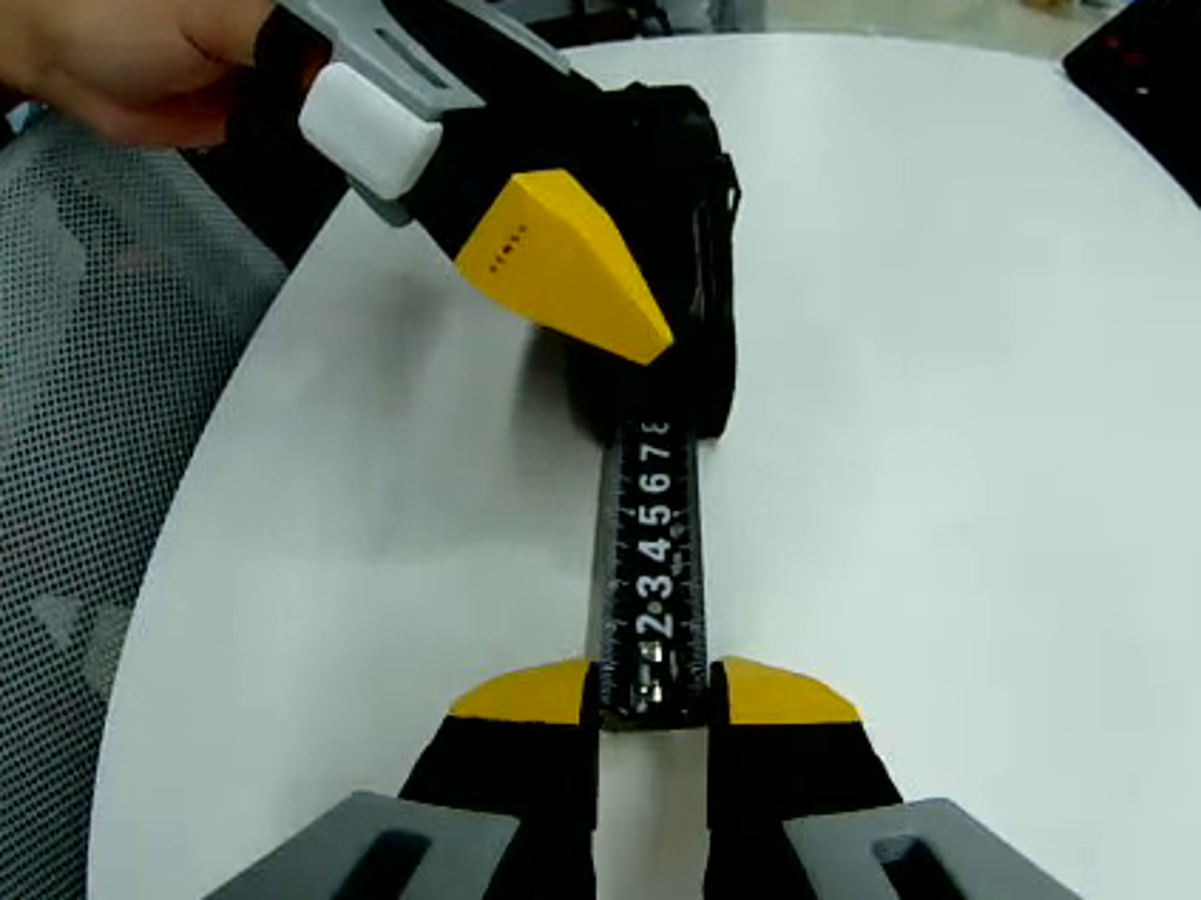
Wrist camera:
1. What's the minimum gripper opening that fits around the tape measure at pixel <651, 546>? Report lengths in cm.
2.1
